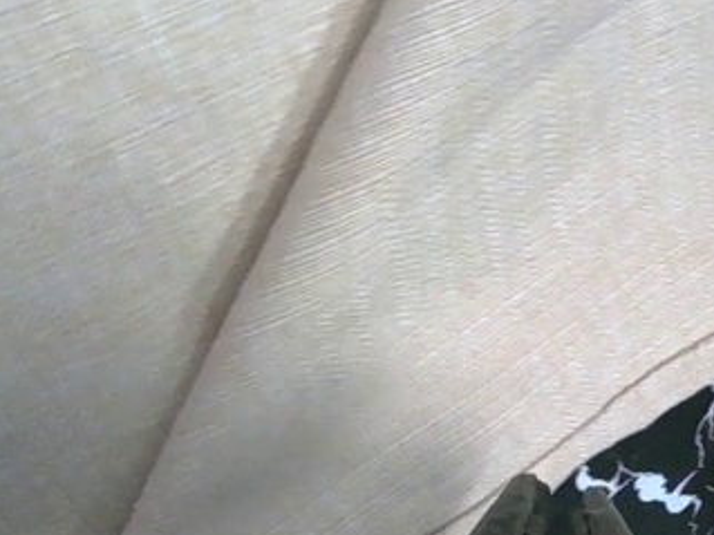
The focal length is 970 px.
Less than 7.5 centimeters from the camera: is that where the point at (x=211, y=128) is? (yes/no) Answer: No
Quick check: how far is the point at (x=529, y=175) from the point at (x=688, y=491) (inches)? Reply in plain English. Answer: As the crow flies, the point at (x=529, y=175) to the point at (x=688, y=491) is 5.1 inches.
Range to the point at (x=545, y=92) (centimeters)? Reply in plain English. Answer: The z-distance from the camera to the point at (x=545, y=92) is 16.4 centimeters.
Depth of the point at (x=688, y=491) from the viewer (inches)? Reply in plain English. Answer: The point at (x=688, y=491) is at a depth of 10.0 inches.
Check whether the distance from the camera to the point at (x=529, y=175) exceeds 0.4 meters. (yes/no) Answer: No
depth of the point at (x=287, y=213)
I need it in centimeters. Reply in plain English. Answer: The range from the camera to the point at (x=287, y=213) is 15.4 centimeters.
